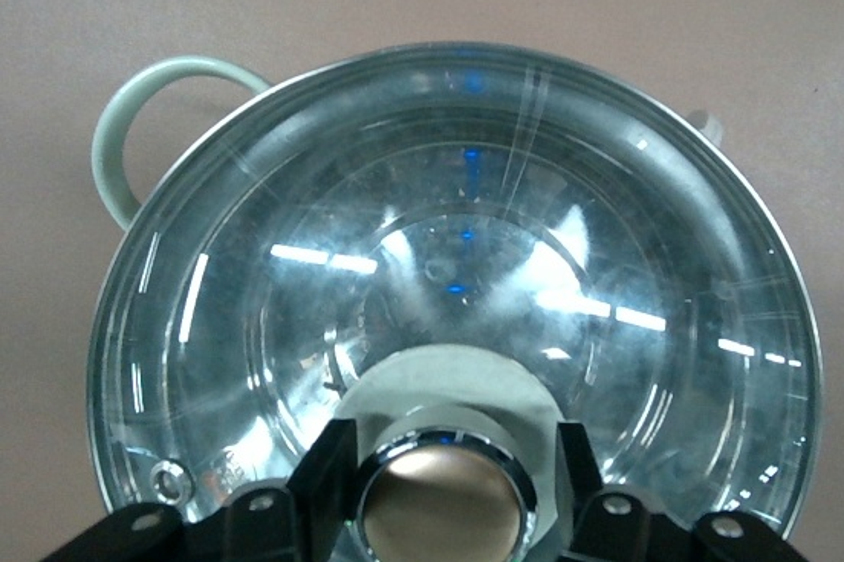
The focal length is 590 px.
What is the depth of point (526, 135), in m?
0.199
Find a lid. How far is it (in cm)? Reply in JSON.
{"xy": [494, 199], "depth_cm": 22.1}
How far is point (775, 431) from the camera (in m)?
0.206
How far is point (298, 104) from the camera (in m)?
0.185
